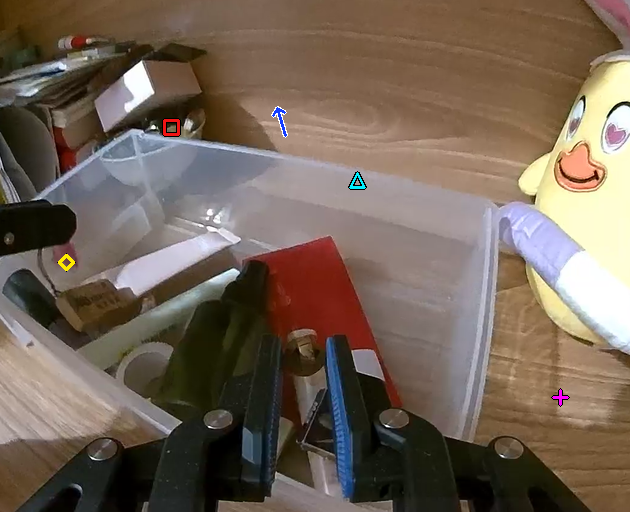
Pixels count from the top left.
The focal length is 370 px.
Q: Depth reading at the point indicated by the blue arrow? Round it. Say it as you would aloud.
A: twelve inches
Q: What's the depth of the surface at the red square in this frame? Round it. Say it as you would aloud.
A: eleven inches
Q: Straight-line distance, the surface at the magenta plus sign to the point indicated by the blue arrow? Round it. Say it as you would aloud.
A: twelve inches
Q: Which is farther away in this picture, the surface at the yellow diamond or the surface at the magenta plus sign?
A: the surface at the yellow diamond
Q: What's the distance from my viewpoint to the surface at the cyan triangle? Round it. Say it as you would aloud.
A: eight inches
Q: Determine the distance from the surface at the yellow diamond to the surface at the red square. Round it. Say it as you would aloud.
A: six inches
